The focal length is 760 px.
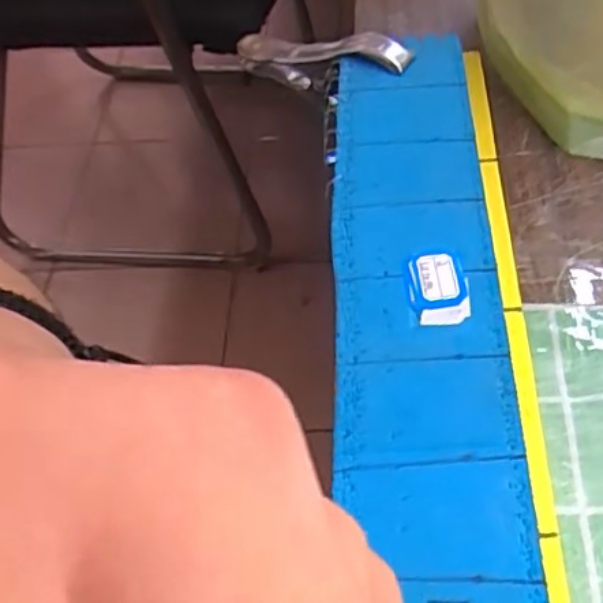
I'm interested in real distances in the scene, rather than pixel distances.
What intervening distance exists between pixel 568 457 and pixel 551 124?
0.191 metres

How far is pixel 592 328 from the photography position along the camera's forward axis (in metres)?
0.326

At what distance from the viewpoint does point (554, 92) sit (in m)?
0.391

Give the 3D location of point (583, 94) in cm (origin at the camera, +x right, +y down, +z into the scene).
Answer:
(14.4, -10.6, 37.7)

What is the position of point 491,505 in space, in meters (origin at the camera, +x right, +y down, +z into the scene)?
(0.067, 0.071, 0.260)

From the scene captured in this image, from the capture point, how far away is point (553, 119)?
0.394 m

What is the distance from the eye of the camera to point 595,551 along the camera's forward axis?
26.9 cm

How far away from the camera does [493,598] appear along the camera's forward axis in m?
0.242

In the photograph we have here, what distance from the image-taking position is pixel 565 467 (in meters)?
0.289

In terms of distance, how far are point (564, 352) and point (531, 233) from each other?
72 mm

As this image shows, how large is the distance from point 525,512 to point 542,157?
21.0 cm

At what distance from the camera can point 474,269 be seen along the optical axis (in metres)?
0.324

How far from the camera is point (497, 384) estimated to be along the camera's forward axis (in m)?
0.289

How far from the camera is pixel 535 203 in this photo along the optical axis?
0.376 metres

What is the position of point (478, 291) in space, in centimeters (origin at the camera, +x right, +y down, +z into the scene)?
(7.5, -0.4, 31.6)

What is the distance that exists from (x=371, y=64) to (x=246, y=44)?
92 mm
